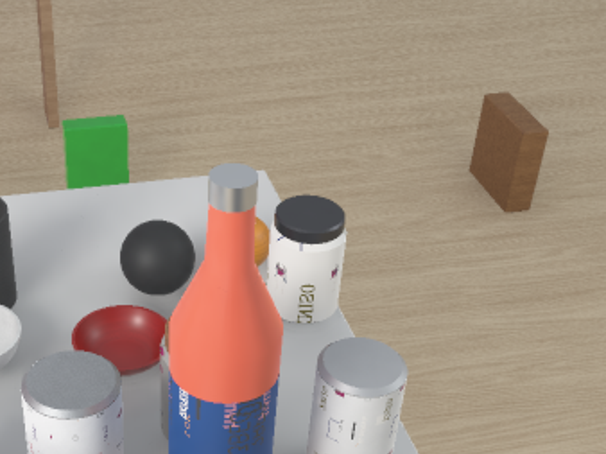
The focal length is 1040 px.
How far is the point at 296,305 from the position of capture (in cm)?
97.7

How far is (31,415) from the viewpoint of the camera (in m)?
0.72

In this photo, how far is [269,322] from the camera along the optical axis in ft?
2.20

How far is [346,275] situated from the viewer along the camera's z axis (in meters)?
2.55

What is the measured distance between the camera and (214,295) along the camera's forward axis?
651mm
